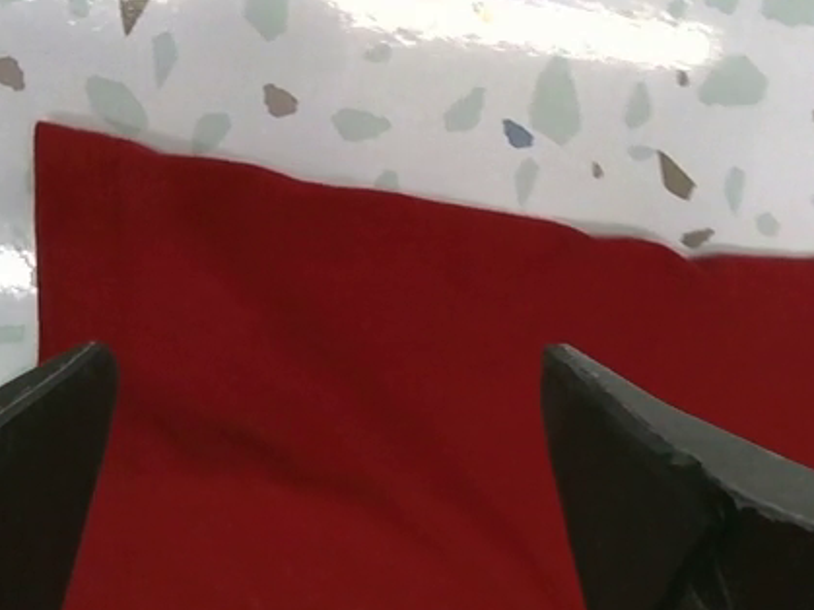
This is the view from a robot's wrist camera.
tool tip to the red cloth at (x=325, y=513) = 129mm
